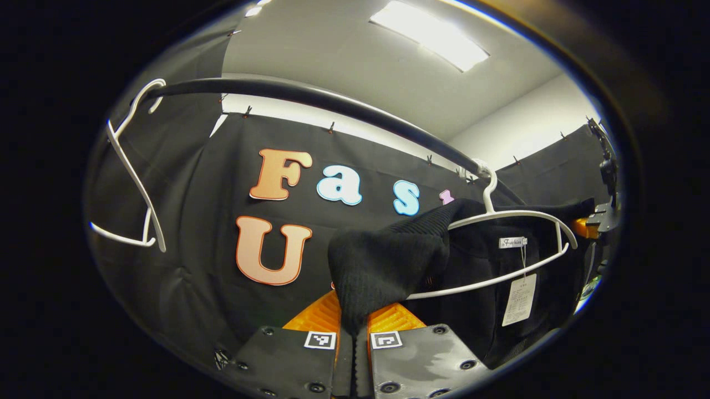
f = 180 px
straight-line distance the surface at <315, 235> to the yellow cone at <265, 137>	not in frame
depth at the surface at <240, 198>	63 cm
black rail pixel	<333, 105>
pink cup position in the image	not in the image
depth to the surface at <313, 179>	80 cm
